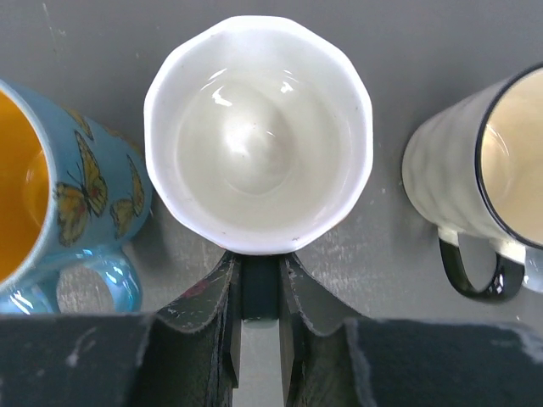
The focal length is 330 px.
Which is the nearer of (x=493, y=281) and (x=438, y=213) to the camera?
(x=493, y=281)

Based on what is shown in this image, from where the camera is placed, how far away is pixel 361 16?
9.12 inches

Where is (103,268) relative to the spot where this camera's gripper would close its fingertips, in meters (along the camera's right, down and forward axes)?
(-0.092, 0.015, 0.041)

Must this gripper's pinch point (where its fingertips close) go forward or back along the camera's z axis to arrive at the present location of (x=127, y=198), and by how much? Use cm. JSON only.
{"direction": "forward", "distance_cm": 2.3}

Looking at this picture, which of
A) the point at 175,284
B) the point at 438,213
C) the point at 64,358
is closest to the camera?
the point at 64,358

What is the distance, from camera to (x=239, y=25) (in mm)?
115

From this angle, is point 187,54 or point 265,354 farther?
point 265,354

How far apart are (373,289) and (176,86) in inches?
7.39

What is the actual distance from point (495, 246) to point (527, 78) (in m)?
0.081

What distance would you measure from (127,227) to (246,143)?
86mm

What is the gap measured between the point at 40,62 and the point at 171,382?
256mm

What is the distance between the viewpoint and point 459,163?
0.526ft

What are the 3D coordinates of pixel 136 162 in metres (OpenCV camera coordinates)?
(-0.079, -0.026, 0.193)

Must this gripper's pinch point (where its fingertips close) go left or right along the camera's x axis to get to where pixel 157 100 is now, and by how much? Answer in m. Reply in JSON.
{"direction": "left", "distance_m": 0.036}

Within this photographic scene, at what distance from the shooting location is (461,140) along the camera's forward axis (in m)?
0.160

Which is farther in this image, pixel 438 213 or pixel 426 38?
pixel 426 38

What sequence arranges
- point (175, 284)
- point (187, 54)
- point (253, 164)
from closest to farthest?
point (187, 54), point (253, 164), point (175, 284)

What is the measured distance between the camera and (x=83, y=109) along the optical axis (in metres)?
0.220

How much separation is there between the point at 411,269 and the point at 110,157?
0.673ft

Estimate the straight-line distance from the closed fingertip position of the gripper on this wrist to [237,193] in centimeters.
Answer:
2.9

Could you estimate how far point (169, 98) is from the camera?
4.73 inches

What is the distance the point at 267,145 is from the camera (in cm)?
15.6

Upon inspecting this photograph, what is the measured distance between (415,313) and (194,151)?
0.641 feet

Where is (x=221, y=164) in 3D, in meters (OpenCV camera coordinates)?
(-0.023, -0.019, 0.152)

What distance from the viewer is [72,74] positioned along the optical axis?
0.718ft

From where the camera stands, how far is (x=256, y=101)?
145mm

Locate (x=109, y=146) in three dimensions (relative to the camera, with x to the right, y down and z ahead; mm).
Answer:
(-79, -30, 162)
